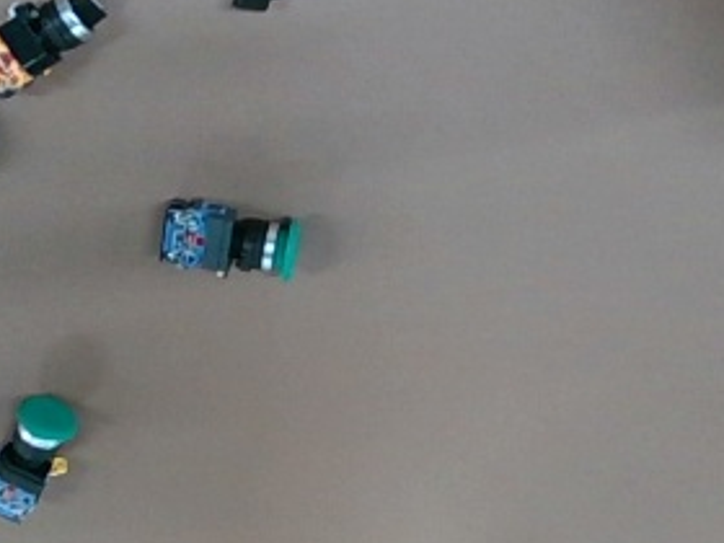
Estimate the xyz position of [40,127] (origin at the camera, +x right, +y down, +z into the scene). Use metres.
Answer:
(-0.187, -0.084, 0.576)

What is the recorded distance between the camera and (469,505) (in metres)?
0.676

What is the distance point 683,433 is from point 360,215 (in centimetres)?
26.0

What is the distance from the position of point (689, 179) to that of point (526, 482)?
225 mm

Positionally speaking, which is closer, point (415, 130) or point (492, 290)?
point (415, 130)

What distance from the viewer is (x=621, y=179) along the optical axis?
0.600 m

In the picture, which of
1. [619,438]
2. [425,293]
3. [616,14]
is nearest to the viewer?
[616,14]

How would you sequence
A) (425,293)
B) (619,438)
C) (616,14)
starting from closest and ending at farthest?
(616,14) < (425,293) < (619,438)

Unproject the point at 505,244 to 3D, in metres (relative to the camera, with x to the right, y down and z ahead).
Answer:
(0.087, -0.017, 0.612)

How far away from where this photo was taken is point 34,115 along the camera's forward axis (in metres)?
0.573

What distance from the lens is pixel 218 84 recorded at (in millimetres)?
570

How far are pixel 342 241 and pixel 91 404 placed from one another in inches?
7.61

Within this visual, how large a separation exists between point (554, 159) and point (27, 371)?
13.85 inches

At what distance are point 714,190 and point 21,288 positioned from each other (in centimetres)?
42.5

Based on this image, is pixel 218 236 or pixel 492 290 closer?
pixel 218 236

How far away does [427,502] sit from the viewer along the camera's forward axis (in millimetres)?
674

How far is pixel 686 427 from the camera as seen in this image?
2.168ft

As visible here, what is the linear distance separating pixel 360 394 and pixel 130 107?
0.752ft

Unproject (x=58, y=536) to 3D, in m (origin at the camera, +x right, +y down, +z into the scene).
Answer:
(-0.203, 0.177, 0.673)

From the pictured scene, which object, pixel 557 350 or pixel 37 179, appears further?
pixel 557 350

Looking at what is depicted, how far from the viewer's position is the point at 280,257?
58.0 centimetres

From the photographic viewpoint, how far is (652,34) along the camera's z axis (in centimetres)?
57.0

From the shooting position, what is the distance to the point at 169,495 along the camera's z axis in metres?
0.664
